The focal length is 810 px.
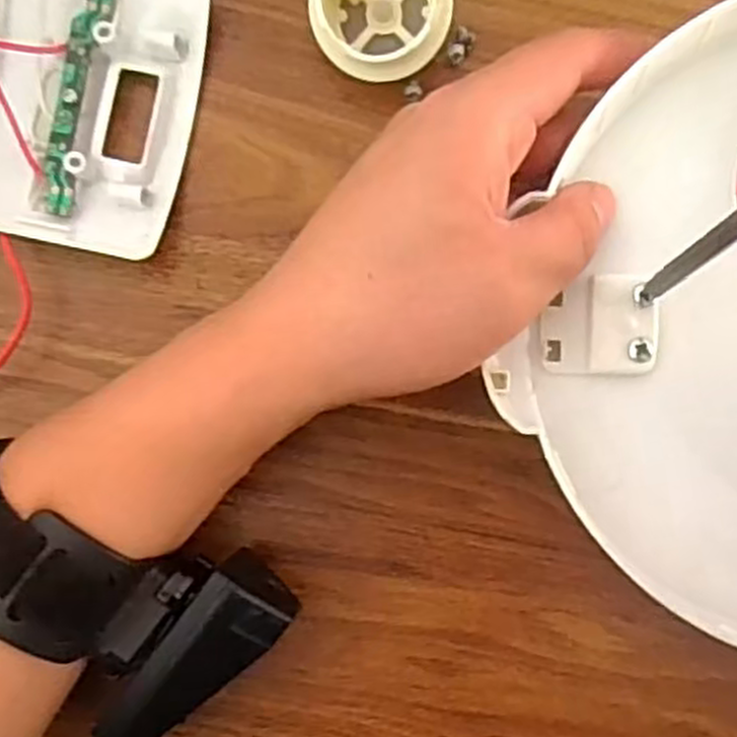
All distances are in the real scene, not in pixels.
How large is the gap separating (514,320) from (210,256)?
0.125 m

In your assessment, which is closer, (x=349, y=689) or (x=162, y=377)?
(x=162, y=377)

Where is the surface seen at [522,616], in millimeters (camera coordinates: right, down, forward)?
(56, 90, 281)

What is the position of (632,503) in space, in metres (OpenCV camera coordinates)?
(0.087, 0.045, 0.259)

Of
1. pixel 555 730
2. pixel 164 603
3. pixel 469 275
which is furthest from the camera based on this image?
pixel 555 730

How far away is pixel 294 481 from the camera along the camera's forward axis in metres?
0.288

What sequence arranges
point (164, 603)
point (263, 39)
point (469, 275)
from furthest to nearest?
1. point (263, 39)
2. point (164, 603)
3. point (469, 275)

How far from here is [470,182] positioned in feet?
0.728

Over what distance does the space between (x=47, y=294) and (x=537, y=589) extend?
0.207m

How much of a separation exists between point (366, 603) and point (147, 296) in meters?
0.135

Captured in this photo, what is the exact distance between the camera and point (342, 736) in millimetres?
280

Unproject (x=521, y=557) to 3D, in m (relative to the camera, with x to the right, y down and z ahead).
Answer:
(0.055, 0.068, 0.283)

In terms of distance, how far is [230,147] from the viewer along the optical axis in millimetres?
302

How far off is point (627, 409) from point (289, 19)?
0.183 meters

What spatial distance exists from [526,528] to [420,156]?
5.37 inches

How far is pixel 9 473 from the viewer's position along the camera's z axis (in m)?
0.231

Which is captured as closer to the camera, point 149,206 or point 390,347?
point 390,347

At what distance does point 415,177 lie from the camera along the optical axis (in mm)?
221

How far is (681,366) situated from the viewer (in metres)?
0.257

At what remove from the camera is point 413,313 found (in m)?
0.220

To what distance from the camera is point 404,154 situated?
225 millimetres

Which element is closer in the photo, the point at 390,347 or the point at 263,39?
the point at 390,347
